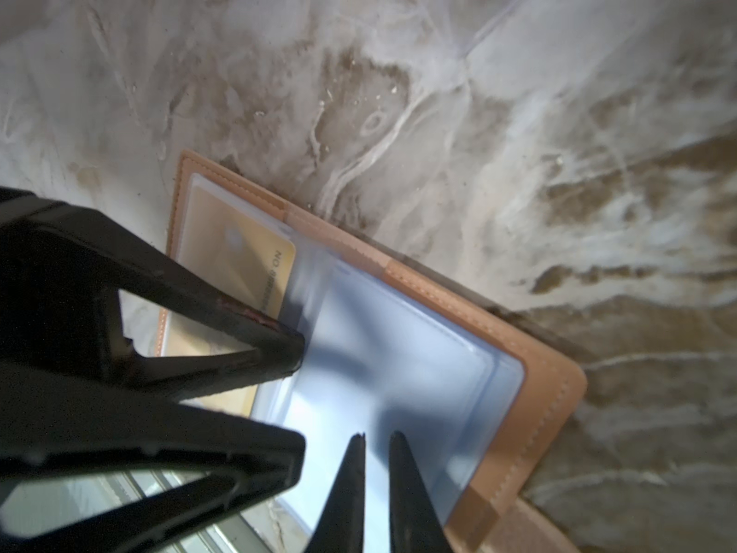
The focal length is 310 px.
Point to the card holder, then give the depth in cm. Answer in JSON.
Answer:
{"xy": [550, 397], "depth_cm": 7.8}

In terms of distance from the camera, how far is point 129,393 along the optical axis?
62mm

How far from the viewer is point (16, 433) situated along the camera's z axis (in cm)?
4.8

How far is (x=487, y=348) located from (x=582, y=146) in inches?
2.03

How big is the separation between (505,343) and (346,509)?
0.174 feet

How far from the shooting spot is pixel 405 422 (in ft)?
0.316

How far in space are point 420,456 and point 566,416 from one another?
43 mm

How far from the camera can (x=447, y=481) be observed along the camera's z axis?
92 mm

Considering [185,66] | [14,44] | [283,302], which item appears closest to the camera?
[283,302]

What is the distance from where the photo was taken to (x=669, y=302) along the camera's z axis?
0.066 meters

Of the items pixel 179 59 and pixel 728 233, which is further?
pixel 179 59

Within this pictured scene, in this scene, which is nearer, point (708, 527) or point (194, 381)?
point (708, 527)

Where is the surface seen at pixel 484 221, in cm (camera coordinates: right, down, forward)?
(3.2, -1.4, 8.3)

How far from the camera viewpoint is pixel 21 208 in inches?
3.42

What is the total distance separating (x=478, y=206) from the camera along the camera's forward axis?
83 mm

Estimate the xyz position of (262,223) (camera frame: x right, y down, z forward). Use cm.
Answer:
(-3.9, -1.8, 11.6)

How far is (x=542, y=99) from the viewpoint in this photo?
2.88 inches

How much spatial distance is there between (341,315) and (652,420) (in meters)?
0.085

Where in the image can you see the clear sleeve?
[420,364]

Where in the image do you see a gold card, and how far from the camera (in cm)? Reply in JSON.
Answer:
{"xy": [248, 254], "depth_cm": 12.0}
